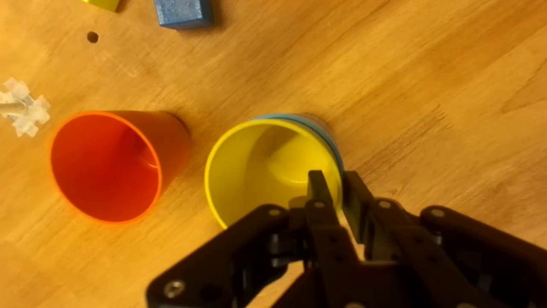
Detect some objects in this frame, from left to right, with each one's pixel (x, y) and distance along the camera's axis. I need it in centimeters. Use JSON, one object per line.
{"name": "white tape piece", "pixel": [24, 118], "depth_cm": 29.3}
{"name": "orange cup", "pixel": [112, 167], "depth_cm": 26.0}

